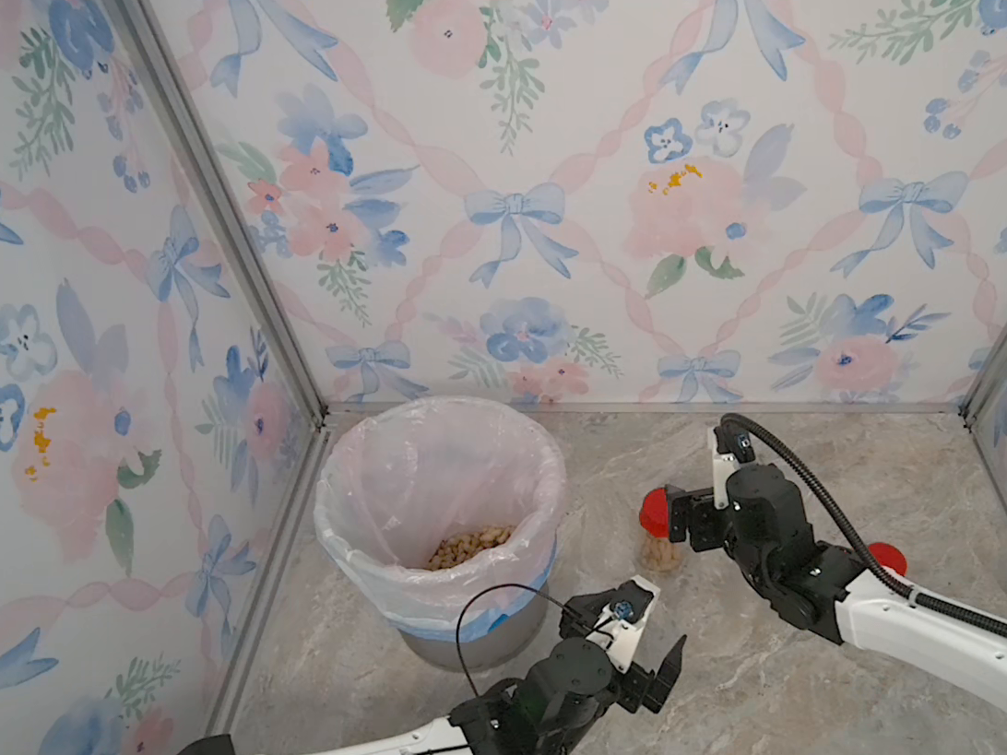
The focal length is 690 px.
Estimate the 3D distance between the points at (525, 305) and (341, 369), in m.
0.35
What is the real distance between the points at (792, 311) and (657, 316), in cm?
21.8
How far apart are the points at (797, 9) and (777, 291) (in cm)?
38.6
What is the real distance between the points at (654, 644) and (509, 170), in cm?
68.0
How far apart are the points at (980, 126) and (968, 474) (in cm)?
53.0
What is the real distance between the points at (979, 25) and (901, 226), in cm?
25.7
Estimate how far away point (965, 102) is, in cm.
87.3
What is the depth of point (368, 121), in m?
0.89
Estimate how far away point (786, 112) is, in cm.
88.2
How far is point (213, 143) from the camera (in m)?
0.90
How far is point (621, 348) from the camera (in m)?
1.18
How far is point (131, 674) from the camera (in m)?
0.79
